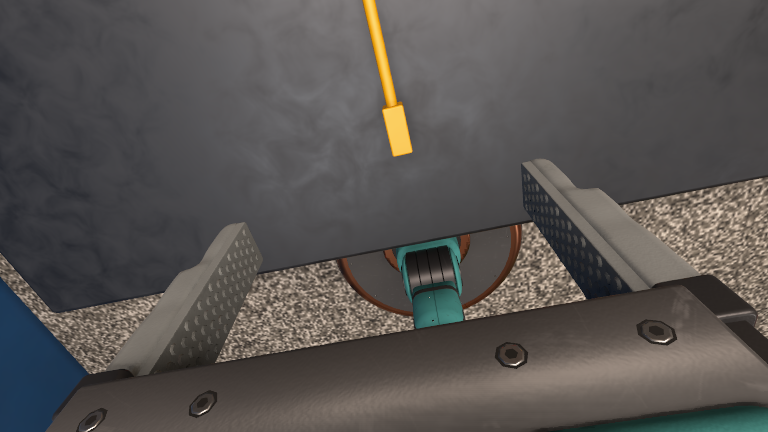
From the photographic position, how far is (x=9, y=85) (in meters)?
0.53

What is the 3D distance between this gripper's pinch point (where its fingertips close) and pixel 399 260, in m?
0.88

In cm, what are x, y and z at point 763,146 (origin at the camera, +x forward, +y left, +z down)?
(57.7, -58.4, -10.7)

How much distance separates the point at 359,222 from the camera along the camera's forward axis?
2.110 feet

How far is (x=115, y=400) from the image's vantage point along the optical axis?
6.7 centimetres

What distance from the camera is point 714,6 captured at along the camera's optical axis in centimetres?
48.6

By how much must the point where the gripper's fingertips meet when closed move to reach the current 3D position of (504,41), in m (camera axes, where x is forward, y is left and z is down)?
(0.353, -0.163, -0.234)

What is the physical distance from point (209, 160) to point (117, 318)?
180.1 cm

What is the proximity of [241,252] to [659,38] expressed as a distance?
2.005ft

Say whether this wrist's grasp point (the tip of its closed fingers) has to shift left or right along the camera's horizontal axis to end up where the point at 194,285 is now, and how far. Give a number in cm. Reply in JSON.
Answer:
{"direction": "left", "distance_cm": 6.0}

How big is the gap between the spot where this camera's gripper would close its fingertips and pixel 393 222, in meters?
0.49

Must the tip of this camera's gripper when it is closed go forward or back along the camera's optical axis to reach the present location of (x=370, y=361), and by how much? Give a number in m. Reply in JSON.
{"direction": "back", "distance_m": 0.091}

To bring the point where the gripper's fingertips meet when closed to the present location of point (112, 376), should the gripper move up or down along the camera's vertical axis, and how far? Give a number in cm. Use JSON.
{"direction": "down", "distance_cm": 3.8}

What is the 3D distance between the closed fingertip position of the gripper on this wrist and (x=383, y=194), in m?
0.47

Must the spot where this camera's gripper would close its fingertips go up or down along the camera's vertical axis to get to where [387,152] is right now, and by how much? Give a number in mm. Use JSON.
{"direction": "up", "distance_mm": 98}

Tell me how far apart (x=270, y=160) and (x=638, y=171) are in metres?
0.58

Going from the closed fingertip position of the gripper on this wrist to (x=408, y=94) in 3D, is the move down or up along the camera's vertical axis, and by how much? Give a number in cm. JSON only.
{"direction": "up", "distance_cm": 17.4}

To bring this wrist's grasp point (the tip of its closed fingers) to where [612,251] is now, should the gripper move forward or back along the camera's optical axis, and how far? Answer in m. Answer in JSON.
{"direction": "back", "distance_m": 0.063}

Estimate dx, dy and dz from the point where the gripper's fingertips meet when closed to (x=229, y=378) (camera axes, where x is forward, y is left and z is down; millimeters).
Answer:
(-87, 27, 29)

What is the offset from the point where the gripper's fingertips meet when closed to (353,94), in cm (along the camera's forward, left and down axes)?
(38.7, 4.4, -17.4)
